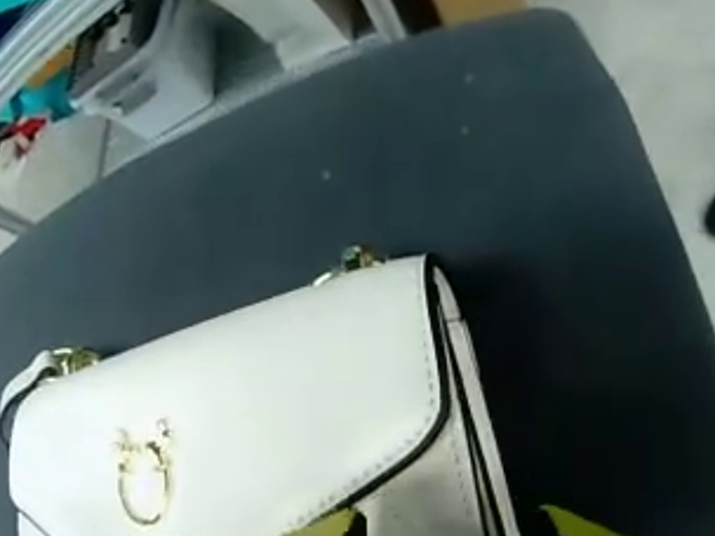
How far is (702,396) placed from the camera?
5.15 inches

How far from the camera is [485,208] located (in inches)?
7.17

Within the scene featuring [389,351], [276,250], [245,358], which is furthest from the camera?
[276,250]

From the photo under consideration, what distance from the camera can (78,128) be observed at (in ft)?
5.567

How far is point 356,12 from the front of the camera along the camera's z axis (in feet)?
3.703

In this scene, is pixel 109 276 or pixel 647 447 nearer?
pixel 647 447

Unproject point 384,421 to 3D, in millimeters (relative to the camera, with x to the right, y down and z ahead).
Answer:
(7, 40, 127)

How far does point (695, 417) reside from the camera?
0.130 metres

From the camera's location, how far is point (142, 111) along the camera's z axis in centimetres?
115.8

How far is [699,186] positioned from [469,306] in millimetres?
961

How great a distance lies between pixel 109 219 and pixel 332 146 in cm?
15.0

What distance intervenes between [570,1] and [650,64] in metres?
0.303

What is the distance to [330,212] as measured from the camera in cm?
20.9

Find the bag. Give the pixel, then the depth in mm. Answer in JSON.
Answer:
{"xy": [257, 447], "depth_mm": 142}

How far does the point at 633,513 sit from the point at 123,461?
0.590 ft

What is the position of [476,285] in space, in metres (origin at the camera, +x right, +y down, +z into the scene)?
(0.042, 0.006, 0.174)

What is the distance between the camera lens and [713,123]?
0.871 metres

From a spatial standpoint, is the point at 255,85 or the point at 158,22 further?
the point at 255,85
